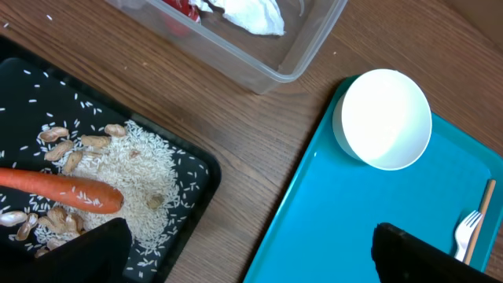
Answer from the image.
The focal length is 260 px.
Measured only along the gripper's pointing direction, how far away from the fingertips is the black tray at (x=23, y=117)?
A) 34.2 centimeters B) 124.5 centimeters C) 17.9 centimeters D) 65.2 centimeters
C) 17.9 centimeters
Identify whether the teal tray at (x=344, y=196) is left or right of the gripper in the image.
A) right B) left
A) right
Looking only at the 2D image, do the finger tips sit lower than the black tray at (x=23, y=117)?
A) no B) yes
B) yes
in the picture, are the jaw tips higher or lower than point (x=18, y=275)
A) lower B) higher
B) higher
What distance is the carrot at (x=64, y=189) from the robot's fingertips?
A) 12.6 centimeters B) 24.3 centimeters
B) 24.3 centimeters
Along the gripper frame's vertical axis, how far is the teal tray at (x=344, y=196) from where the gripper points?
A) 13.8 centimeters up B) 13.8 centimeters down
B) 13.8 centimeters down
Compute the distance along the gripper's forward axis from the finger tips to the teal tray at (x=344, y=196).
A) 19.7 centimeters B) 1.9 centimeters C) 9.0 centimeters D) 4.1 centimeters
A) 19.7 centimeters
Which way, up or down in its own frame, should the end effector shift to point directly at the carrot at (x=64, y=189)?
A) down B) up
A) down
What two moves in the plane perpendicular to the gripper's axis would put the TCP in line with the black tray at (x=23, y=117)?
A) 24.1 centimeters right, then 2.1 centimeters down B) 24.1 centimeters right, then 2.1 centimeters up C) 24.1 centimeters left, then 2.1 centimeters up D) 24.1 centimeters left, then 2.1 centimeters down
D) 24.1 centimeters left, then 2.1 centimeters down
